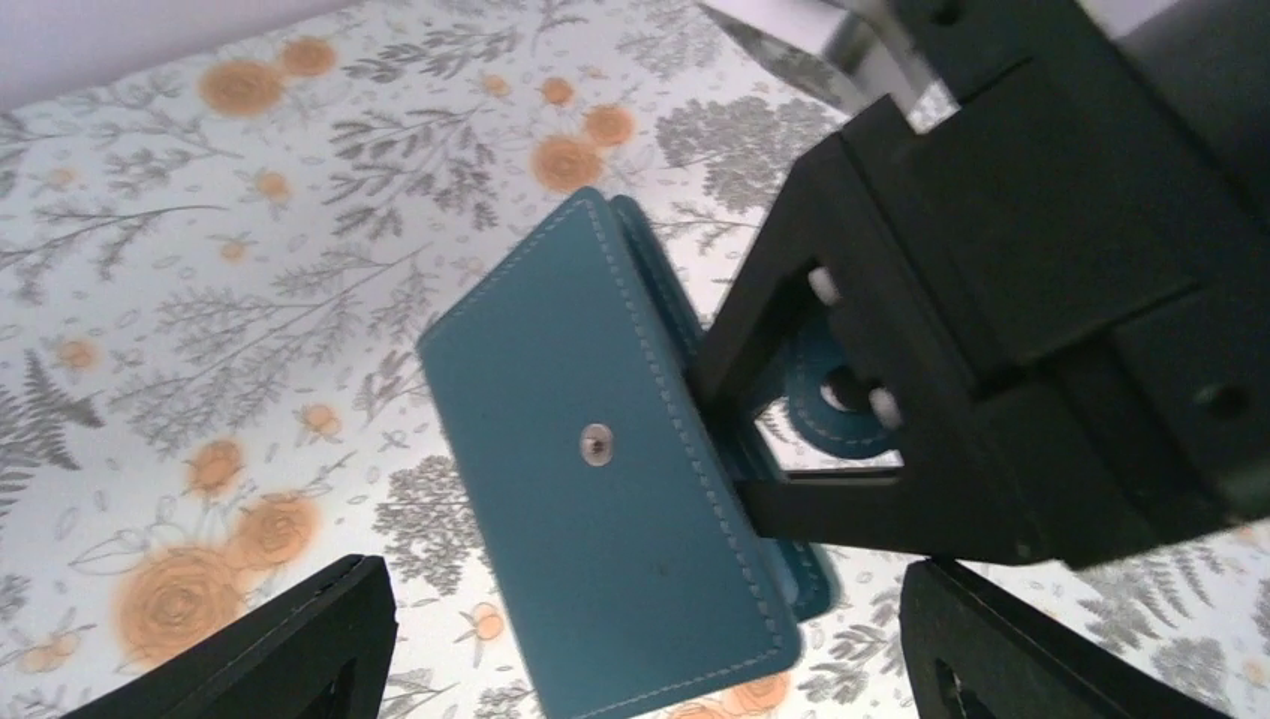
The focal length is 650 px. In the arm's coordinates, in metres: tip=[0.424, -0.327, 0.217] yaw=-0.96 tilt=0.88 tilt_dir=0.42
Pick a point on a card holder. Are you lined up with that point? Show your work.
Card holder: pixel (650, 613)
Where the gripper would land if it went straight down: (608, 607)
Error right in the picture: about 0.007 m
Error up in the picture: about -0.002 m
Picture right, in the arm's axes = (cos(yaw), sin(yaw)) = (cos(-0.96), sin(-0.96)) = (0.574, -0.819)
Picture up, in the arm's axes = (-sin(yaw), cos(yaw)) = (0.819, 0.574)
Move = error right * picture right + error up * picture up = 0.007 * (0.574, -0.819) + (-0.002) * (0.819, 0.574) = (0.002, -0.007) m
New position = tip + move = (0.424, -0.327) + (0.002, -0.007) = (0.426, -0.334) m
Distance to move = sqrt(0.002^2 + (-0.007)^2) = 0.007 m
Lined up (within 0.02 m)? 0.007 < 0.02, so yes
